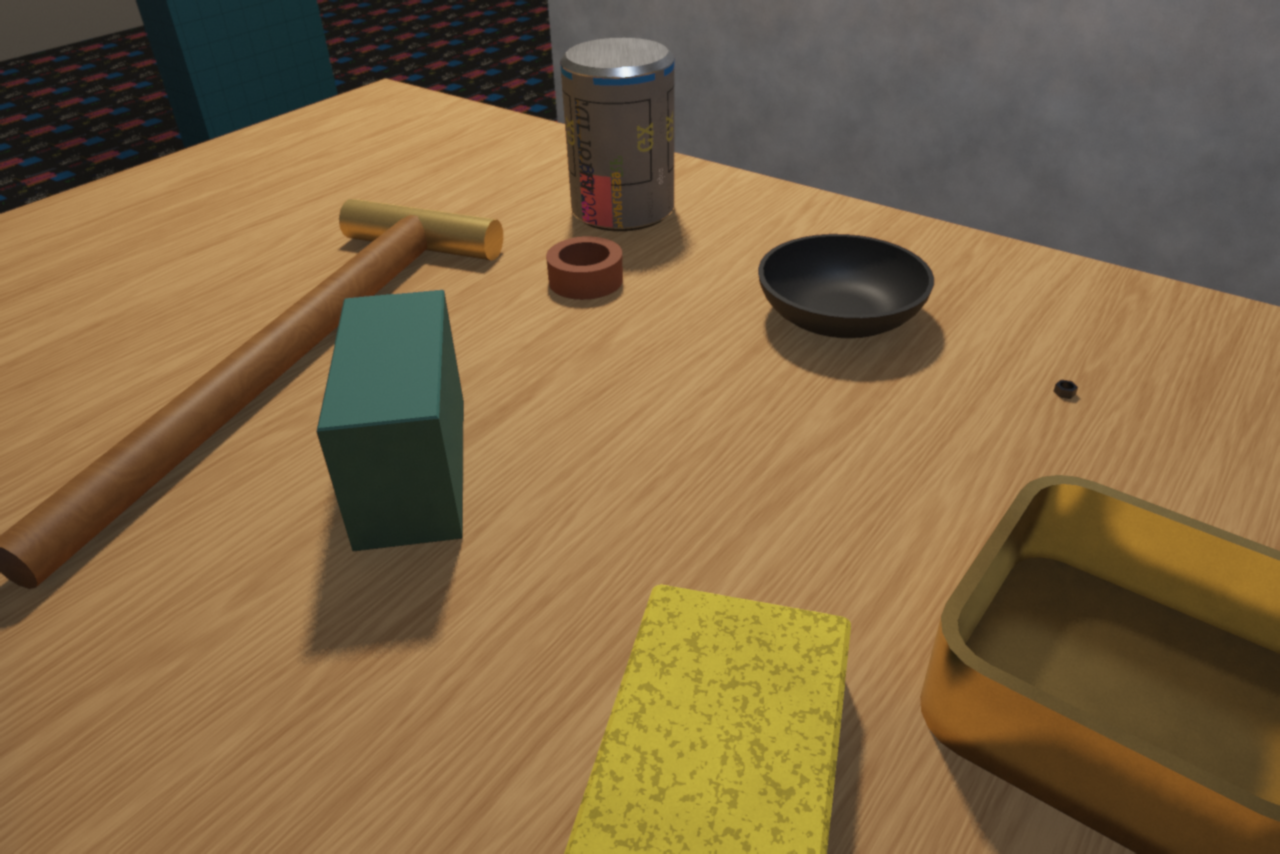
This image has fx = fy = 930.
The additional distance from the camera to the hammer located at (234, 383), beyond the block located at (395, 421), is 4 in.
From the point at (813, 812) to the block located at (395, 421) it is 8 in.
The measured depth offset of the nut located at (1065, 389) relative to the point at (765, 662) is 6 in.
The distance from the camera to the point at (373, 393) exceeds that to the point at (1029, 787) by 3 in.
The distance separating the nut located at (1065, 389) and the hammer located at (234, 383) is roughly 17 in.
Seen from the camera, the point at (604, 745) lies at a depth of 12 in.
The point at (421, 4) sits 175 in from the camera.
